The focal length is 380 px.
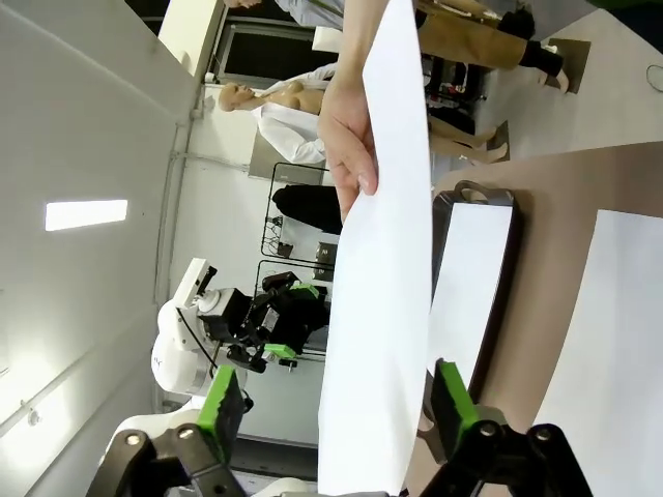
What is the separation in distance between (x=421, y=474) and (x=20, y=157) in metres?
2.375

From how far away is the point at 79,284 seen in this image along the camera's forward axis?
8.075ft

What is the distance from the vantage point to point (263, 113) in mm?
1983

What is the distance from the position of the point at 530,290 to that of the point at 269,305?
0.344m

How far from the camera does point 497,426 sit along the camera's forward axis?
0.301 ft

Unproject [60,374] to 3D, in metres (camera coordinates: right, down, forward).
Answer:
(-2.060, 0.869, 2.210)

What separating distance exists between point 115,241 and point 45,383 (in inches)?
58.48

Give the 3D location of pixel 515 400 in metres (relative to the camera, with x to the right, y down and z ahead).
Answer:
(0.211, 0.162, 0.375)

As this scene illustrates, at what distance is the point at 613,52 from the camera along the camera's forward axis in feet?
3.398

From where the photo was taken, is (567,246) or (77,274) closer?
(567,246)

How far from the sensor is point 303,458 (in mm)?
4777

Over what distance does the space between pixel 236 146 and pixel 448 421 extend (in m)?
4.781

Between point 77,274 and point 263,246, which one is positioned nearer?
point 77,274

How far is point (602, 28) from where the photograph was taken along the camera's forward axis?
1079 mm

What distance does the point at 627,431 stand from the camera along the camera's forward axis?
0.670 ft

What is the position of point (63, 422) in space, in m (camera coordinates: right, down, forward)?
(-2.051, 1.247, 2.131)

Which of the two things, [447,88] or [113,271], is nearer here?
[447,88]

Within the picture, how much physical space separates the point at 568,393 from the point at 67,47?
8.974ft

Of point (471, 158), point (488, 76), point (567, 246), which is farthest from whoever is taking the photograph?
point (488, 76)

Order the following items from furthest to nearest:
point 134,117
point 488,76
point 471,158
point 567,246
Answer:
point 134,117 > point 488,76 > point 471,158 > point 567,246

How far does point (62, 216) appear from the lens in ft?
6.958

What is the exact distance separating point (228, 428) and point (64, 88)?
2.649 meters

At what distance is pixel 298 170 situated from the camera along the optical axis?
450.1 centimetres
